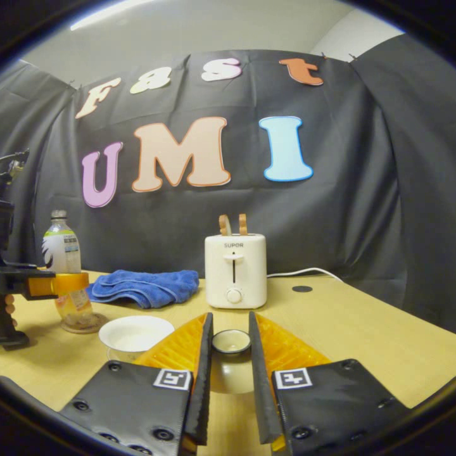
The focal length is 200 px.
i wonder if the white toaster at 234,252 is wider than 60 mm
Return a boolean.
True
